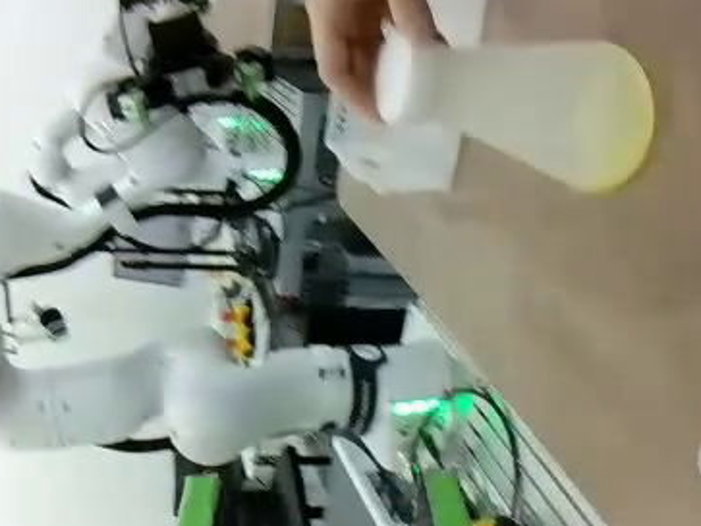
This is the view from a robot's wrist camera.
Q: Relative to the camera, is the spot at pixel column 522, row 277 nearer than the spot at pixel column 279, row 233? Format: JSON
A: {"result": true}
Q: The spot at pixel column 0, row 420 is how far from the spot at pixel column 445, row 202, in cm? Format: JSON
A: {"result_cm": 58.7}
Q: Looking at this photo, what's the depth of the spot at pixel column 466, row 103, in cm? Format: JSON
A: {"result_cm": 34.6}
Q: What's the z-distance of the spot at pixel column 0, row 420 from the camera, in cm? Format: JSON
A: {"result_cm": 77.3}
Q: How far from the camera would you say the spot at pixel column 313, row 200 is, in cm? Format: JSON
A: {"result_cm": 199.1}
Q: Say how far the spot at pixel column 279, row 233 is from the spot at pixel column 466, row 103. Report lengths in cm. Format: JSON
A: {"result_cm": 169.5}
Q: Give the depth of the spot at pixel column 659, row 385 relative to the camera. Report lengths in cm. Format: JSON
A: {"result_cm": 41.3}
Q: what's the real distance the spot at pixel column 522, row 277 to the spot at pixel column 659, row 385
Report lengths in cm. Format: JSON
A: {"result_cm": 18.1}
